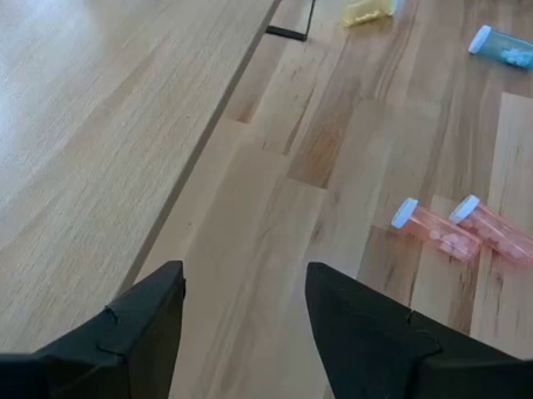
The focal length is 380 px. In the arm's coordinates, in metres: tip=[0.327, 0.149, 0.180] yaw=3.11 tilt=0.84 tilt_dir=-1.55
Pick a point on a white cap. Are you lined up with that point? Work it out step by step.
White cap: at (471, 201)
Going straight down, the gripper lands at: (247, 363)
Offset right in the image ≈ 0.180 m
Offset up in the image ≈ 0.116 m
Image right, in the arm's axes = (cos(yaw), sin(yaw)) = (cos(3.11), sin(3.11)) = (-1.000, 0.032)
Image up, in the arm's axes = (-sin(yaw), cos(yaw)) = (-0.032, -1.000)
Move = offset right · image right + offset up · image up = 0.180 · (-1.000, 0.032) + 0.116 · (-0.032, -1.000) = (-0.184, -0.110) m
New position = tip + move = (0.327, 0.149) + (-0.184, -0.110) = (0.143, 0.039) m
Length of the move = √((-0.184)² + (-0.110)²) = 0.214 m
Lined up (within 0.02 m)? 0.214 ≥ 0.02, so no
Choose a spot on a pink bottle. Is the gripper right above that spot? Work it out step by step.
Pink bottle: at (415, 218)
Going straight down, the gripper lands at: (247, 363)
Offset right in the image ≈ 0.144 m
Offset up in the image ≈ 0.112 m
Image right, in the arm's axes = (cos(yaw), sin(yaw)) = (cos(3.11), sin(3.11)) = (-1.000, 0.032)
Image up, in the arm's axes = (-sin(yaw), cos(yaw)) = (-0.032, -1.000)
Move = offset right · image right + offset up · image up = 0.144 · (-1.000, 0.032) + 0.112 · (-0.032, -1.000) = (-0.148, -0.107) m
New position = tip + move = (0.327, 0.149) + (-0.148, -0.107) = (0.179, 0.042) m
Length of the move = √((-0.148)² + (-0.107)²) = 0.183 m
Lined up (within 0.02 m)? 0.183 ≥ 0.02, so no
